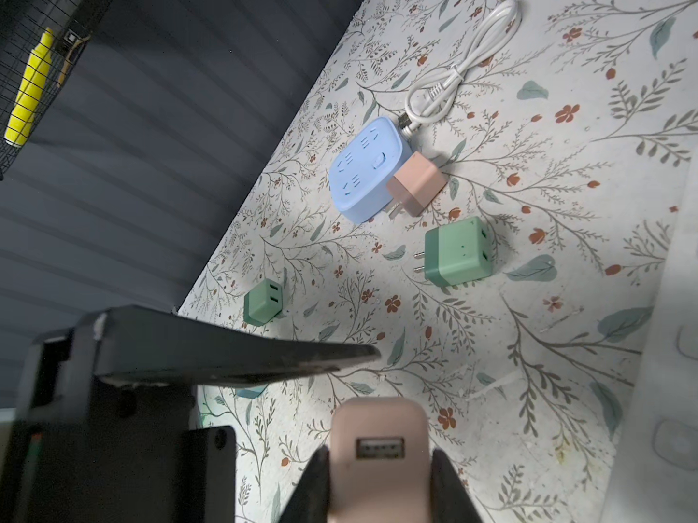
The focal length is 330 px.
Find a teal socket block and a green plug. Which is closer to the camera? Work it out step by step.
Teal socket block: at (458, 250), depth ≈ 24.1 cm
Green plug: at (265, 298), depth ≈ 39.5 cm
Comparison: 24.1 < 39.5
Closer to the camera: teal socket block
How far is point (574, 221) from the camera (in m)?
0.22
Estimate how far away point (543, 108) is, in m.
0.27
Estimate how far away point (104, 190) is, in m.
0.53
